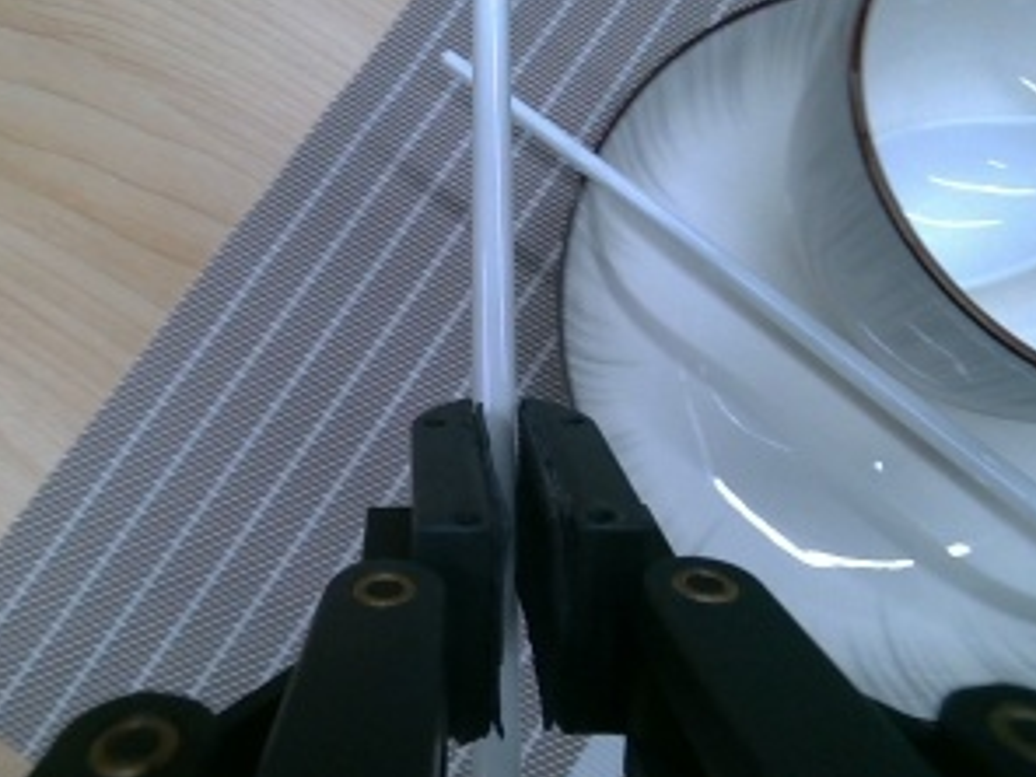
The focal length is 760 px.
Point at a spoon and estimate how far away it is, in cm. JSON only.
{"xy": [1013, 187], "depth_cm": 17.4}
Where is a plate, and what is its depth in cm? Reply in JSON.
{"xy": [792, 488], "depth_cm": 19.5}
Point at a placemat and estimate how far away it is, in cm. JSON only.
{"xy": [180, 540], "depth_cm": 19.5}
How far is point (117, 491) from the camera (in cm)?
19.6
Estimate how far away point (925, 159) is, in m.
0.18
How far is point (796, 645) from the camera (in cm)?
6.2
